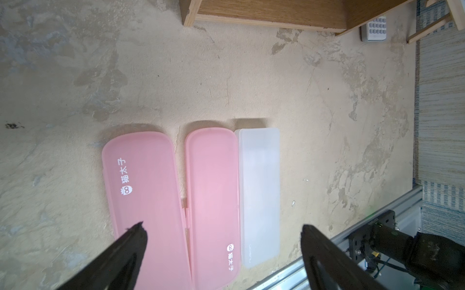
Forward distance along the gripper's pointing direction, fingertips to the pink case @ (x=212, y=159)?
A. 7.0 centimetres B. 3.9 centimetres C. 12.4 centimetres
C
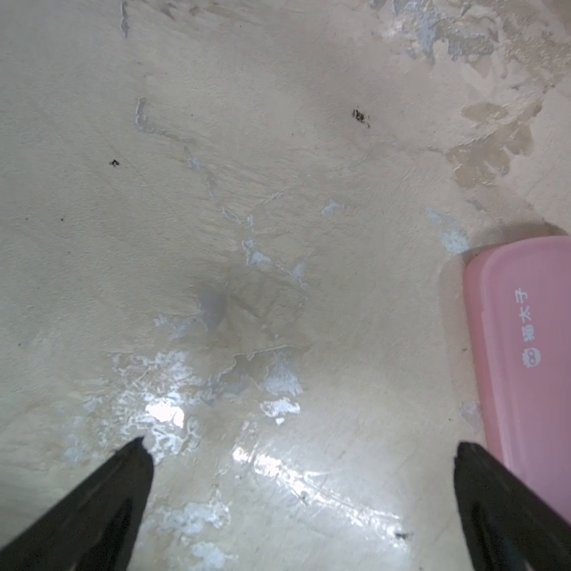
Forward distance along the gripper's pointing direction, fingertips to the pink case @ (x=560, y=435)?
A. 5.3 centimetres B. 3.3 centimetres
A
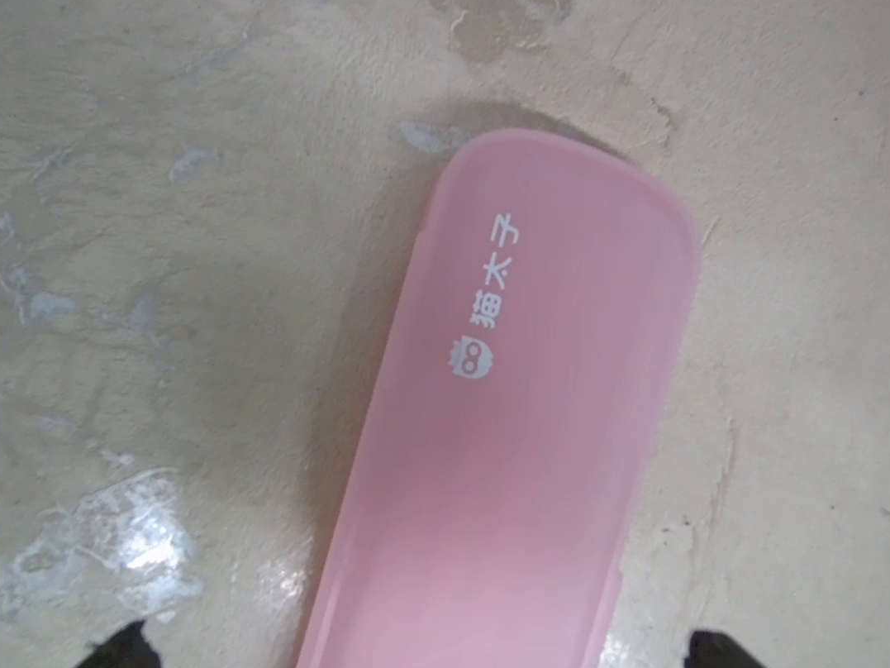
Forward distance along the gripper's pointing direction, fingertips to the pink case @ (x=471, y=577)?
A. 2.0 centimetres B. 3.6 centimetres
B
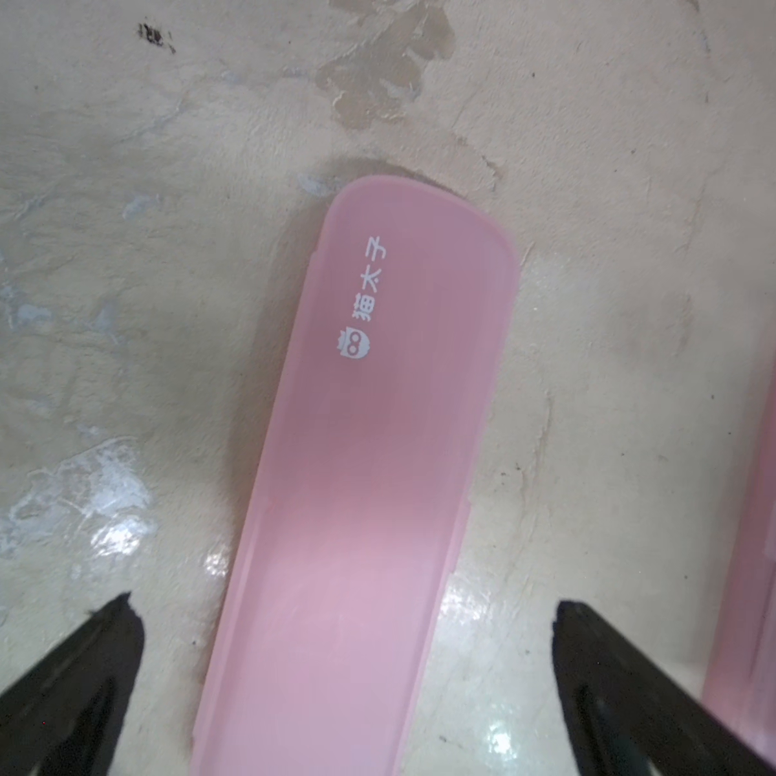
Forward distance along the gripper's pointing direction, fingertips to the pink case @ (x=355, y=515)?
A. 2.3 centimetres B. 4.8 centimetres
B
